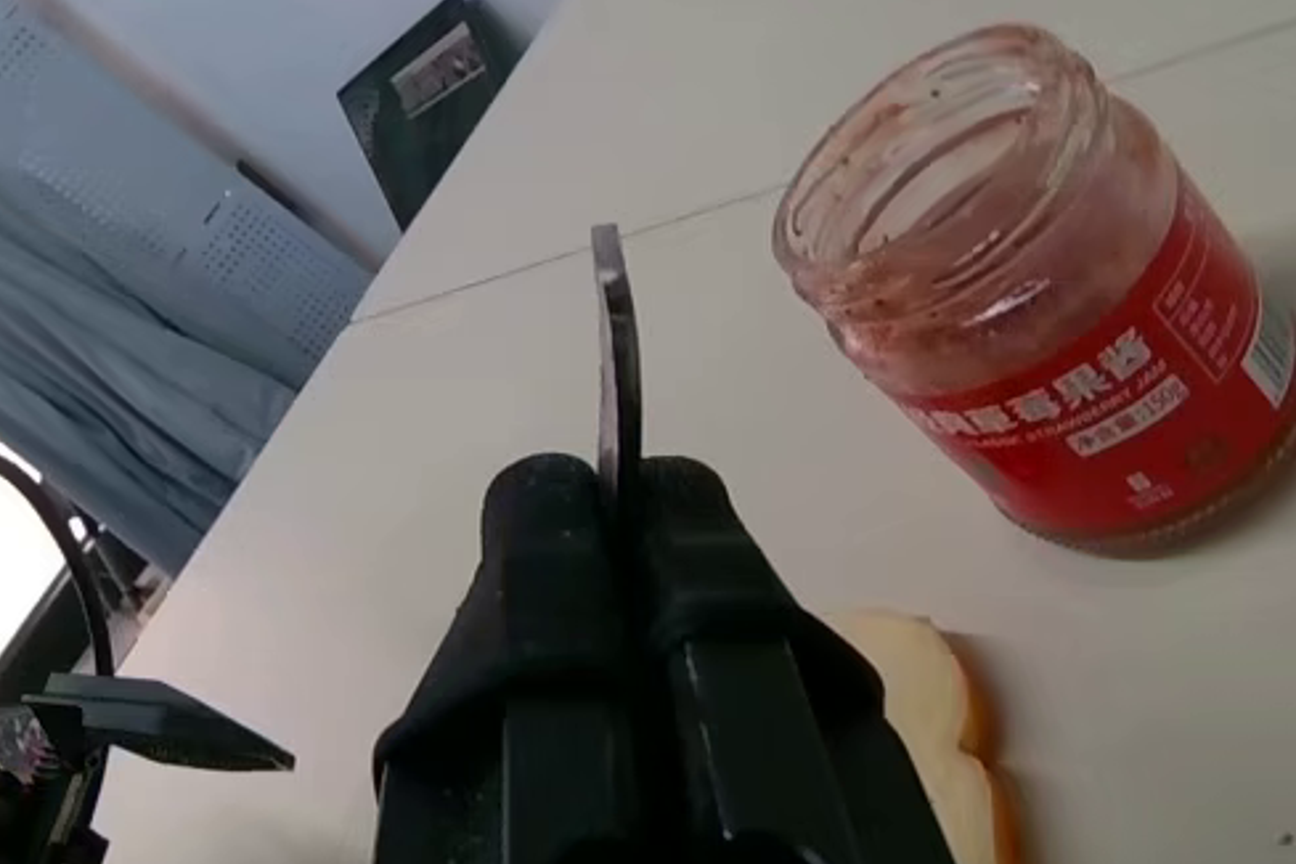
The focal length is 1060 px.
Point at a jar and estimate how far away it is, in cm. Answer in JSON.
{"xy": [1040, 306], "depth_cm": 15.4}
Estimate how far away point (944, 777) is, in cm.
17.6
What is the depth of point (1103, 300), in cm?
15.2
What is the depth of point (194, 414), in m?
1.394
